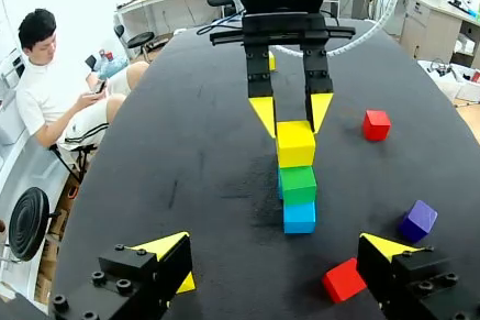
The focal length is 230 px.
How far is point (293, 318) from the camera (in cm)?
17.3
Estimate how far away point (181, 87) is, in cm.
42.7
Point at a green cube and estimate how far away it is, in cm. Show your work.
Location: (298, 180)
Endpoints: (296, 168), (300, 204)
Apparent size = sqrt((300 - 296)^2 + (204 - 168)^2) = 36 px
Real size: about 3.4 cm
Depth = focal length * real size / apparent size = 230 * 3.4 / 36 = 21.7 cm
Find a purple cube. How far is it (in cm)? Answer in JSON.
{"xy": [420, 219], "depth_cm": 19.6}
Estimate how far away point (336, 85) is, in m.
0.40
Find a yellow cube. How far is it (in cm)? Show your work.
Location: (296, 141)
Endpoints: (293, 121), (297, 167)
Apparent size = sqrt((297 - 293)^2 + (167 - 121)^2) = 46 px
Real size: about 4.2 cm
Depth = focal length * real size / apparent size = 230 * 4.2 / 46 = 21.0 cm
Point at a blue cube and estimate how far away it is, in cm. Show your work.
Location: (300, 216)
Endpoints: (283, 219), (314, 217)
Apparent size = sqrt((314 - 283)^2 + (219 - 217)^2) = 31 px
Real size: about 2.9 cm
Depth = focal length * real size / apparent size = 230 * 2.9 / 31 = 21.5 cm
